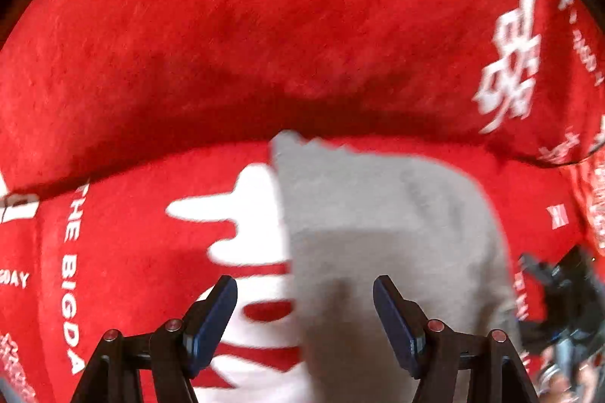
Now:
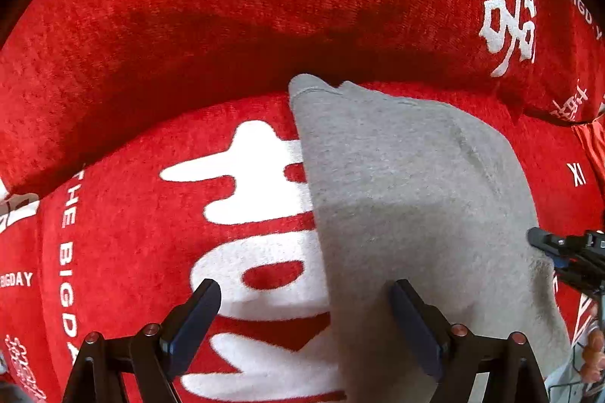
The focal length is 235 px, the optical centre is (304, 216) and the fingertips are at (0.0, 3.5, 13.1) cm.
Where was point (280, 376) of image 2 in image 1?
[269, 392]
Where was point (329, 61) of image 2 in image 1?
[334, 121]
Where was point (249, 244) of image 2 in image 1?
[249, 282]
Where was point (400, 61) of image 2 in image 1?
[397, 122]
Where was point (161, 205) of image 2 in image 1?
[168, 237]
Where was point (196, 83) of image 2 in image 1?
[207, 126]
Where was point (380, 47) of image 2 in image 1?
[381, 110]
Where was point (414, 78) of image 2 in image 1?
[408, 135]
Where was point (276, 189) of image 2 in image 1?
[272, 236]
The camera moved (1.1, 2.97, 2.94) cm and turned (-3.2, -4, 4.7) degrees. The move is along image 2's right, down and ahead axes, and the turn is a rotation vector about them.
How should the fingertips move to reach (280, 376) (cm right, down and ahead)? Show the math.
Same point in image 1: (269, 392)
Lens distortion: noticeable, but triangulation still works here
Corrected for the turn = (269, 392) rotated by (3.2, 4, -4.7) degrees = (300, 373)
Disparity in x = 300 - 280 = 20 px
Pixels from centre = 300 - 304 = -4 px
Depth = (focal length · move right - pixels from centre · move ahead) / disparity = (235 · 1.1 - (-4) · 2.94) / 20 = (258.5 - (-11.76)) / 20 = 270.26 / 20 = 13.5 cm
Right of the camera ≈ -1.7 cm
Down from the camera ≈ 11.1 cm
From the fingertips = (right, down, depth) - fingertips = (-1.7, 11.1, 13.5) - (0.0, 3.5, 13.1) = (-1.7, 7.6, 0.4) cm
Between the fingers? no
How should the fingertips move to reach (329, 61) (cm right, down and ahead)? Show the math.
Same point in image 1: (334, 121)
Lens distortion: too large to triangulate
Depth ≈ 17.5 cm
Right of the camera ≈ 2.2 cm
Down from the camera ≈ -13.9 cm
From the fingertips = (right, down, depth) - fingertips = (2.2, -13.9, 17.5) - (0.0, 3.5, 13.1) = (2.2, -17.4, 4.4) cm
Between the fingers? no
